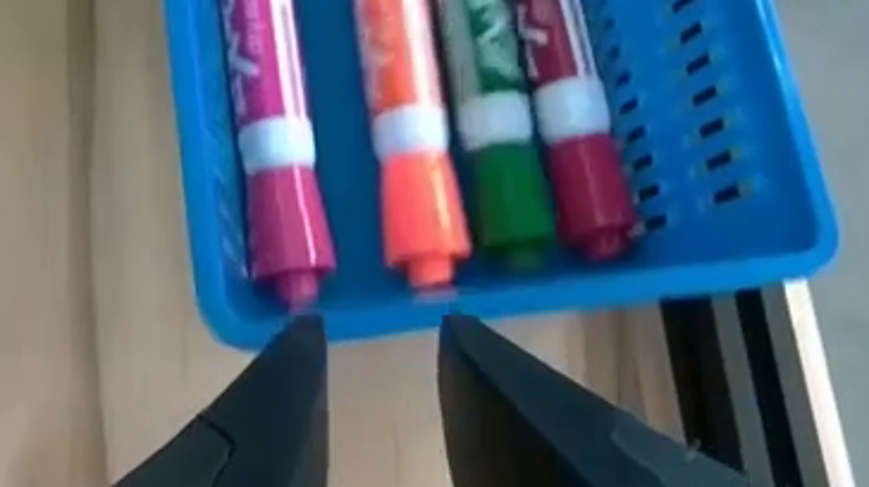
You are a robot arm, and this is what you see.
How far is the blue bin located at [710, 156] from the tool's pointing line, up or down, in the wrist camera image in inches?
up by 0.5
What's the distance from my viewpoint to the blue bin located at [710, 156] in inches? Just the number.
6.4
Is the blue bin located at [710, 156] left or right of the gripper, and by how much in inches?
right by 2.8
